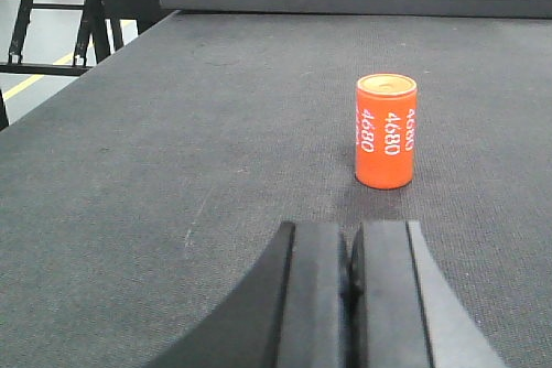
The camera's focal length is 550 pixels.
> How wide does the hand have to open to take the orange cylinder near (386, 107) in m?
0.044 meters
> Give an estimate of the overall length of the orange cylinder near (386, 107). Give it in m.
0.088 meters
